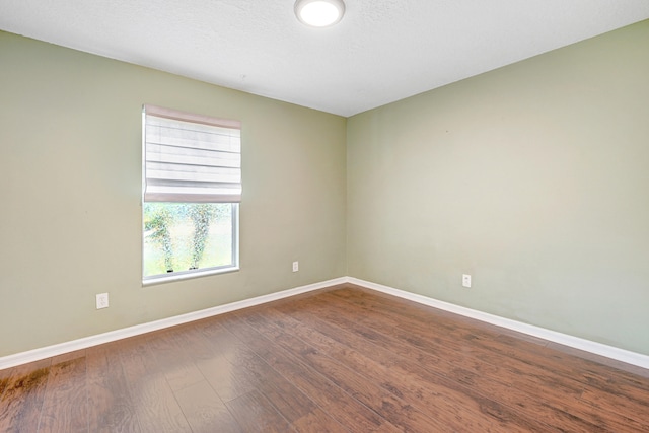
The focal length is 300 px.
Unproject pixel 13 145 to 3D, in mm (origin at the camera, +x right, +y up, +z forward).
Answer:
(-2260, 516, 2176)

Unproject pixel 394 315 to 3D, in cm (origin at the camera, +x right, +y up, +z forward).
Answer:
(73, -103, 309)

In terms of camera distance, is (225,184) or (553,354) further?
(225,184)

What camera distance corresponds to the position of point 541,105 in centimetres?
256

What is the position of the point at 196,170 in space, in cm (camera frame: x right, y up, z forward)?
(-127, 45, 297)

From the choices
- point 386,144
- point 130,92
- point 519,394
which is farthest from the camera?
point 386,144

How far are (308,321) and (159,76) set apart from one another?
2714mm

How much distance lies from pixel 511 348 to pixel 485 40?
2437 millimetres

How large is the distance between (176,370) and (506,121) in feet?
11.2

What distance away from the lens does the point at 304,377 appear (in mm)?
2010

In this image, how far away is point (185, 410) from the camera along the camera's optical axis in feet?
5.57

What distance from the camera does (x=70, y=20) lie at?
6.68ft

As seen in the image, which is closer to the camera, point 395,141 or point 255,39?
point 255,39

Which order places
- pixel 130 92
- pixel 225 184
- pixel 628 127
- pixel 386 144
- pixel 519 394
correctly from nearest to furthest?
pixel 519 394 → pixel 628 127 → pixel 130 92 → pixel 225 184 → pixel 386 144

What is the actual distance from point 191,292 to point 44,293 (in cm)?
108

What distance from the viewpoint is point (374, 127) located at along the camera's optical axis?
13.0 ft

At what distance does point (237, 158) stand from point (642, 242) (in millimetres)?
3493

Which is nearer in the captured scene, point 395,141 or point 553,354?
point 553,354

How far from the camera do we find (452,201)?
3195 millimetres

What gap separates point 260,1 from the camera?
1859mm

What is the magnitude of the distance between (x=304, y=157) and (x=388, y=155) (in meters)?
1.08

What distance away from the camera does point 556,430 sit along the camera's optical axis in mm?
1533

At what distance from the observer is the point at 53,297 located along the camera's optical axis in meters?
2.32
